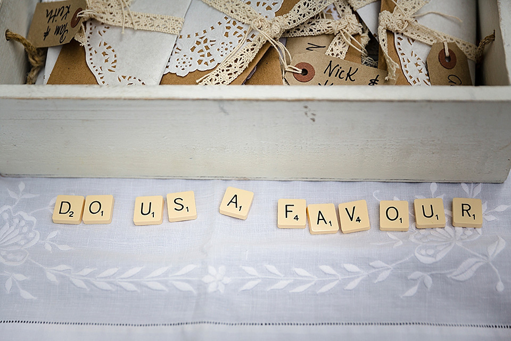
> Compute the depth of the brown tag with eyelet @ (332,72) in camera coordinates. Measure in m. Leave out the unit.
0.469
> How far into the scene is the scrabble tile @ (236,203), counting from the camera in m? Leave out the unit.
0.442
> For this image, determine the depth of the spot at (447,161). Measure in m. Leave out the unit.
0.434
> Checking: how far is the spot at (254,51) from my camera right now in m? Leave out the unit.
0.473
> Depth to the spot at (502,14), please. Measure in m. Leave out the unit.
0.435
